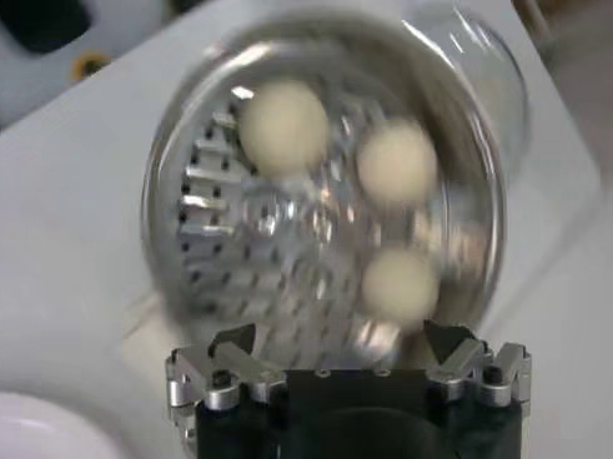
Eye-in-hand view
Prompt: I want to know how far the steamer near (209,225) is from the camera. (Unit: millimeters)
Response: It's 336 mm away.

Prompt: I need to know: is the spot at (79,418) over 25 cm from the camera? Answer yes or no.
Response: yes

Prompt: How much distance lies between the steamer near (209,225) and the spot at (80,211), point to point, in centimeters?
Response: That's roughly 19.1 cm.

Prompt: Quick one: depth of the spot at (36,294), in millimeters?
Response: About 425 mm from the camera.

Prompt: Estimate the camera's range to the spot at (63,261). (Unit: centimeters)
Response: That's 43.4 cm.

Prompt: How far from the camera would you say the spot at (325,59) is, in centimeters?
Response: Maybe 35.7 cm.

